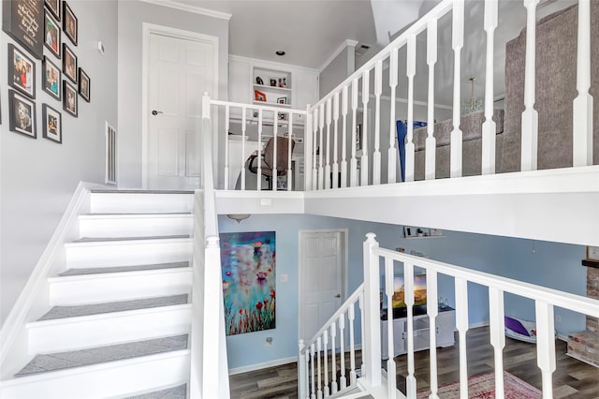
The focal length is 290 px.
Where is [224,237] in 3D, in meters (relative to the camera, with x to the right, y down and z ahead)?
(-1.09, 0.55, 4.15)

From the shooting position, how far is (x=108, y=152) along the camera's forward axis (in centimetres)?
292

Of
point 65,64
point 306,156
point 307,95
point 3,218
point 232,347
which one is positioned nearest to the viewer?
point 3,218

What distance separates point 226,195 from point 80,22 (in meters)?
1.75

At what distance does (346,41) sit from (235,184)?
254 centimetres

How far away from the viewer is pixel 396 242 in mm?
4984

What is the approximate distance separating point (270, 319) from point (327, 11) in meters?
4.24

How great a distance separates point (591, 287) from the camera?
469 centimetres

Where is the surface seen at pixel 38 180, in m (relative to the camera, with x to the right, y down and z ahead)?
(-1.47, -0.11, 1.62)

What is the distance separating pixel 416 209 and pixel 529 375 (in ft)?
14.6

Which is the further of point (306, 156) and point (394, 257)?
point (306, 156)

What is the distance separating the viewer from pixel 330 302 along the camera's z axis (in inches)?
186

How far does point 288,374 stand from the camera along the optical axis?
13.6ft

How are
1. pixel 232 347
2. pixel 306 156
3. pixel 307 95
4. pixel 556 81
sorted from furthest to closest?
pixel 307 95 > pixel 232 347 > pixel 306 156 > pixel 556 81

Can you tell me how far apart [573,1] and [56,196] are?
490cm

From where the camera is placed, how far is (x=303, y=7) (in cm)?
338

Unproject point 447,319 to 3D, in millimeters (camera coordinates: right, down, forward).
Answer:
(2549, 2066, 4922)

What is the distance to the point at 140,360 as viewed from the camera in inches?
53.4

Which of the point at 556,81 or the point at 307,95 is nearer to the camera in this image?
the point at 556,81

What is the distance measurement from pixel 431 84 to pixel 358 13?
8.89ft

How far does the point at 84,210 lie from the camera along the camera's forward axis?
2.21 metres

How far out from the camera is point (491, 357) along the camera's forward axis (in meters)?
4.52
